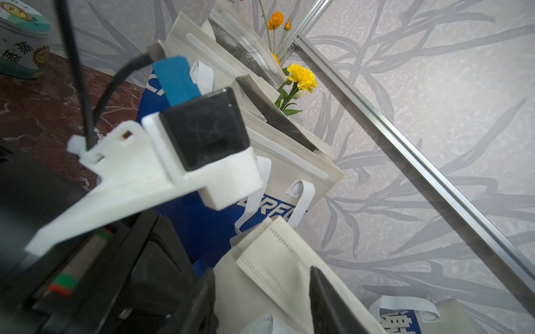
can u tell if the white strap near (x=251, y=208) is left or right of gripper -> left
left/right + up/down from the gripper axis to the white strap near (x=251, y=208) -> left by 1.5 centimeters, down by 7.2 centimeters
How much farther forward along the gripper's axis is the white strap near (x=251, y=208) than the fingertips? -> 14.4 centimeters
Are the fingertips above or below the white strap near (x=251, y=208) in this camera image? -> below
